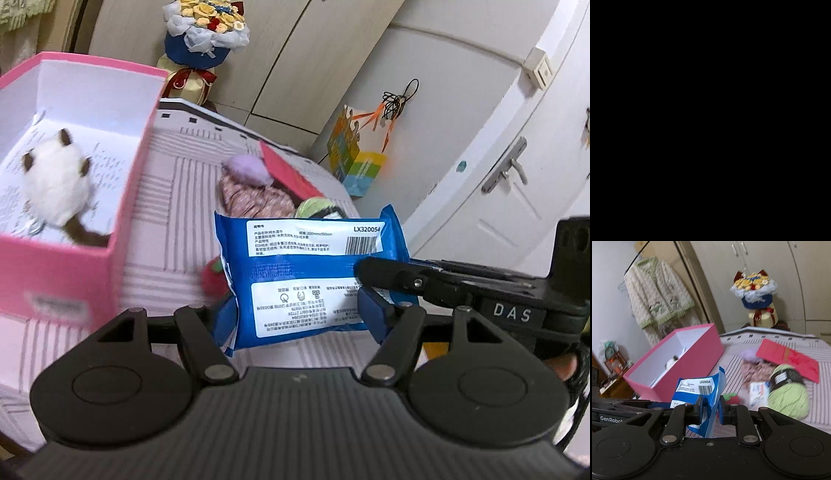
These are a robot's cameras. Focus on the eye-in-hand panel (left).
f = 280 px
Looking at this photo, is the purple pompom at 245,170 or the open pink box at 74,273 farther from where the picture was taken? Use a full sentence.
Of the pair the purple pompom at 245,170 and the open pink box at 74,273, the one farther out is the purple pompom.
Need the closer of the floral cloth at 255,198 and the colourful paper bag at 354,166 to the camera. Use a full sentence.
Of the two, the floral cloth at 255,198 and the colourful paper bag at 354,166, the one nearest the camera is the floral cloth.
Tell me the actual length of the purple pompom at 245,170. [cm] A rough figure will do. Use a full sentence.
End to end, the purple pompom at 245,170 spans about 6 centimeters.
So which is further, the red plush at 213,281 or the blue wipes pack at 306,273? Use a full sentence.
Of the red plush at 213,281 and the blue wipes pack at 306,273, the one with the larger depth is the red plush.
